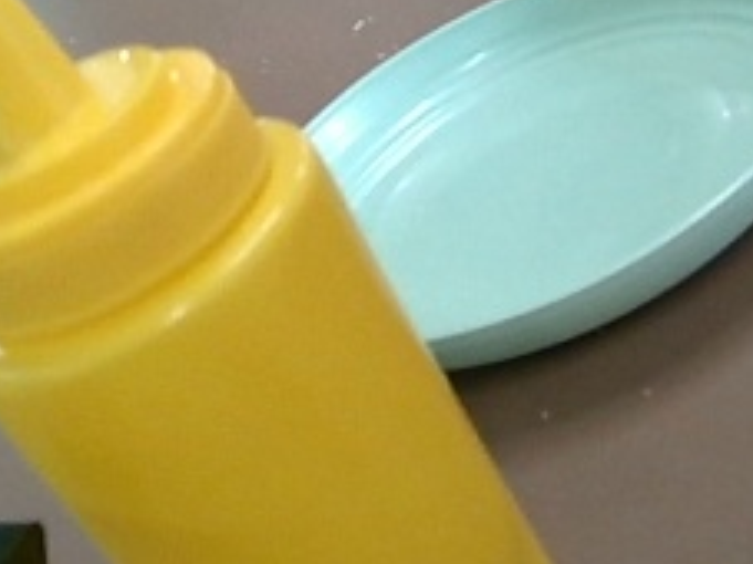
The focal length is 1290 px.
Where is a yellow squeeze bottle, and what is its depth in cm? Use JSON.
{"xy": [184, 330], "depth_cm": 13.1}
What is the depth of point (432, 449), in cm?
15.9
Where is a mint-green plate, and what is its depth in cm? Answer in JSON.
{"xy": [565, 147], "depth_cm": 40.6}
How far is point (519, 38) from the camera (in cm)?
47.0
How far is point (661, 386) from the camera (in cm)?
29.8
